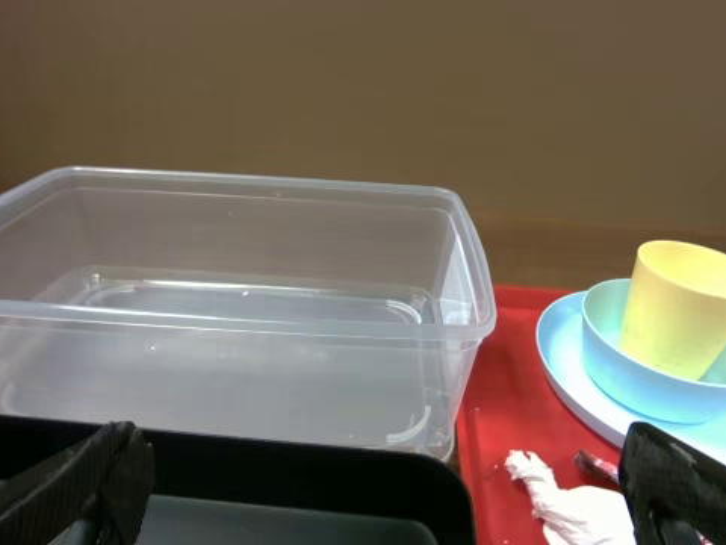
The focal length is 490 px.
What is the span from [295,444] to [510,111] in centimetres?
44.7

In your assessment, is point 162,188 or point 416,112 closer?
point 162,188

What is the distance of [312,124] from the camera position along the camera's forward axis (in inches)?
22.54

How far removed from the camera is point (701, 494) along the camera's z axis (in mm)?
69

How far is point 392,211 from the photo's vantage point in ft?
1.29

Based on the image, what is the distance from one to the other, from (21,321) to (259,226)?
20.0 centimetres

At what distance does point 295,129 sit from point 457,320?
0.36m

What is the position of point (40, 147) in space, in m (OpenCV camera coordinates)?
(-0.396, -0.153, 0.617)

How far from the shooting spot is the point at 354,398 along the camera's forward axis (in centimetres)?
28.4

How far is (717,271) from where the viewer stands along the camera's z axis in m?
0.32

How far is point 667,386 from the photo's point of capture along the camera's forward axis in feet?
0.93

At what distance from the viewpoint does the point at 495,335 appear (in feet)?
1.28

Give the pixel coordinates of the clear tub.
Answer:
(189,317)

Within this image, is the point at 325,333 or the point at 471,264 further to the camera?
the point at 471,264

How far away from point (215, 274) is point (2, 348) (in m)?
0.19

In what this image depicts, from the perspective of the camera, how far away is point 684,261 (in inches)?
12.96

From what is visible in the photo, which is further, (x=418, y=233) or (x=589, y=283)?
(x=589, y=283)

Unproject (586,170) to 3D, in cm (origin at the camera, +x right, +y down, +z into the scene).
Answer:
(26.4, -12.1, 56.7)
